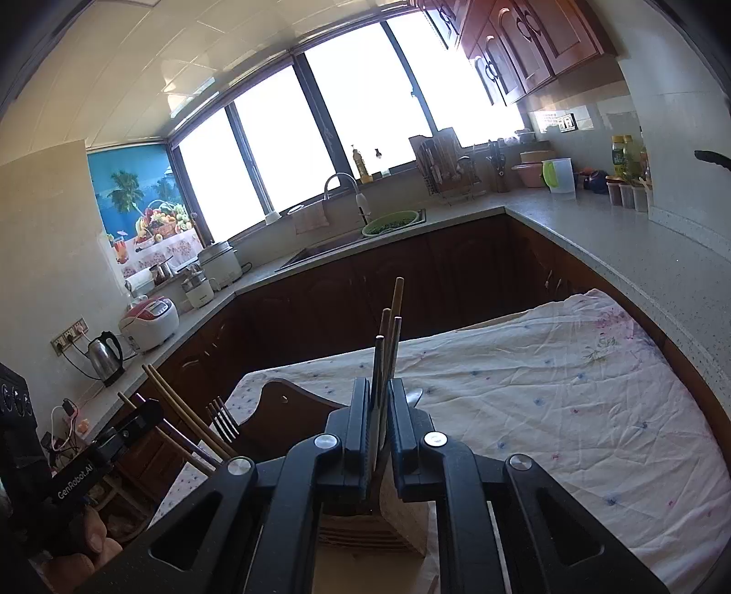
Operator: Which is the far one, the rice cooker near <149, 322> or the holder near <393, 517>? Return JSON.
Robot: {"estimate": "rice cooker"}
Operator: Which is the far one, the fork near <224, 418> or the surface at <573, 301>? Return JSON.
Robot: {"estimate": "surface at <573, 301>"}
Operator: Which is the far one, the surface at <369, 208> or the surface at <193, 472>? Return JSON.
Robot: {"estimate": "surface at <369, 208>"}
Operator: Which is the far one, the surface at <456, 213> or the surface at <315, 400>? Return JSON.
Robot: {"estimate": "surface at <456, 213>"}
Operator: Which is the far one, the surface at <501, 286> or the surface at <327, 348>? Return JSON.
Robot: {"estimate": "surface at <327, 348>"}
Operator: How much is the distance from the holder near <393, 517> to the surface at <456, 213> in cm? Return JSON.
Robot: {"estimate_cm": 121}
